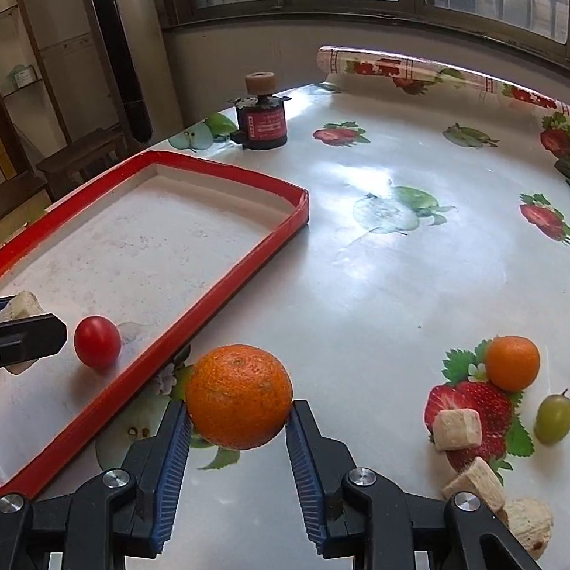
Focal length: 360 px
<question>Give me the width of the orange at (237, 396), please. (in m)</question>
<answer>Looks like 0.034 metres.</answer>
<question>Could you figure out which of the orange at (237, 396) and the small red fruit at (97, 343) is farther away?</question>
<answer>The small red fruit sits farther back.</answer>
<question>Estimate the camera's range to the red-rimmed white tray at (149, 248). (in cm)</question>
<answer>Roughly 28.6 centimetres from the viewpoint.</answer>
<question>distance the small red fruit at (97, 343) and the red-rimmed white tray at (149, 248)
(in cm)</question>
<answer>Straight line: 11.3 centimetres.</answer>
